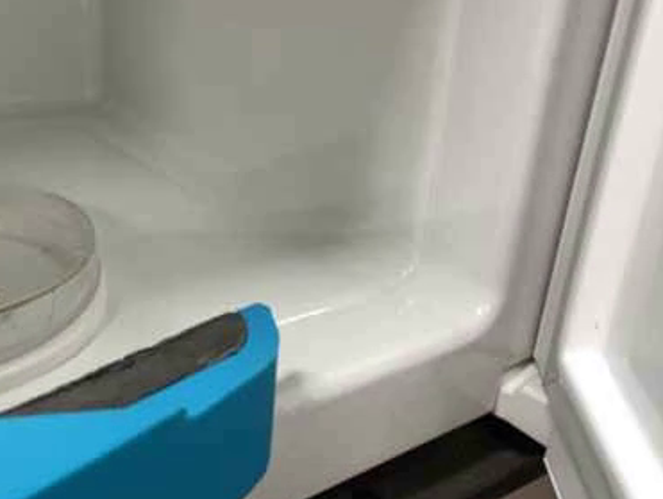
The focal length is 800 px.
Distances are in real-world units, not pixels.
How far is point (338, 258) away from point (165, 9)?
0.481 feet

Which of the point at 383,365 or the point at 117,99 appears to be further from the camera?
the point at 117,99

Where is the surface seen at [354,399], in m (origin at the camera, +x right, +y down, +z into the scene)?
(0.006, 0.039, 0.214)

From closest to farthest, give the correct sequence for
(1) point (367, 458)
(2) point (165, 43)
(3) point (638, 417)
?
(3) point (638, 417)
(1) point (367, 458)
(2) point (165, 43)

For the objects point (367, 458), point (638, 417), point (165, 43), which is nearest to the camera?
point (638, 417)

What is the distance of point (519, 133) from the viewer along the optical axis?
21.9 cm

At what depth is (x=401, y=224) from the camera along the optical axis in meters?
0.260

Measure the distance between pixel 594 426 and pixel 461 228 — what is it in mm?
75

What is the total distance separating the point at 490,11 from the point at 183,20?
0.523ft

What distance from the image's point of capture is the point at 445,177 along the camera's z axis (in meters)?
0.242

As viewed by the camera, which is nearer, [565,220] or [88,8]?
[565,220]

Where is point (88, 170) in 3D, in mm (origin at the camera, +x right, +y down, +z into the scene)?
(-105, -34, 341)

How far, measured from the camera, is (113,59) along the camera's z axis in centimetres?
38.5

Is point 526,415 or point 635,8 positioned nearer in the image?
point 635,8

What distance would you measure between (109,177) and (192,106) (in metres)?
0.047

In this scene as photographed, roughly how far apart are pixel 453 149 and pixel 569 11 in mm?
50

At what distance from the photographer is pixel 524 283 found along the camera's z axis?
239 millimetres

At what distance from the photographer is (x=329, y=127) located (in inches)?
10.92

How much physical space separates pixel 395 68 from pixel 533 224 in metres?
0.063

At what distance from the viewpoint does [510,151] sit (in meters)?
0.223

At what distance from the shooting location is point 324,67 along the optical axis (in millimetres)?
274

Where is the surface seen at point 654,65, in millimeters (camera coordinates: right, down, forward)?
(69, -40, 182)

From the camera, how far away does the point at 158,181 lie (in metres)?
0.340
